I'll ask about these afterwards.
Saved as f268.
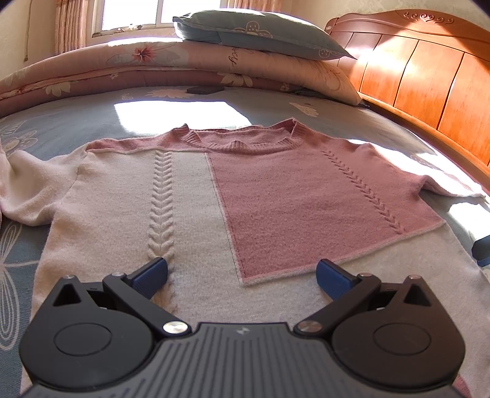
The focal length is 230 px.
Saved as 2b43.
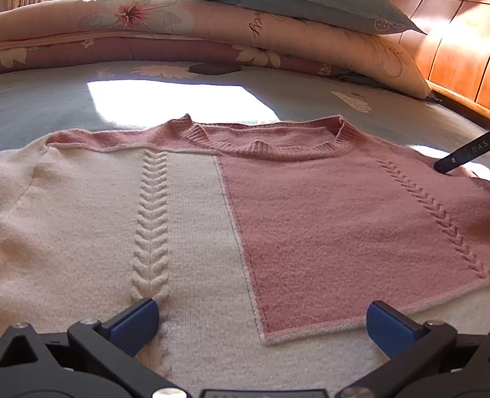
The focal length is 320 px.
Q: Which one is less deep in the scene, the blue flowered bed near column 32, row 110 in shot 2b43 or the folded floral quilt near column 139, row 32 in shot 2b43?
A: The blue flowered bed
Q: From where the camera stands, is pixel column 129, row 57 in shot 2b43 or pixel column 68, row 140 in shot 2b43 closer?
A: Pixel column 68, row 140 in shot 2b43
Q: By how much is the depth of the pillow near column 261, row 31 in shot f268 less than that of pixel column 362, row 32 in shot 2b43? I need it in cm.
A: 17.1 cm
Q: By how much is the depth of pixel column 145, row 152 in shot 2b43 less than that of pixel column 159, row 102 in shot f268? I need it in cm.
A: 21.3 cm
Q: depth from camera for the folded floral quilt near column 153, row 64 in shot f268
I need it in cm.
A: 66.2 cm
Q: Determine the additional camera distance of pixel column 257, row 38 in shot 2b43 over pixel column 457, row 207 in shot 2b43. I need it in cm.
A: 51.4 cm
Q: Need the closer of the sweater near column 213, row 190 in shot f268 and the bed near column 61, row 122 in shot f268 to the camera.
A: The sweater
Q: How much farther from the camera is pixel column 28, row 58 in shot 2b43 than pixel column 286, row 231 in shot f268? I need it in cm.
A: 49.9 cm
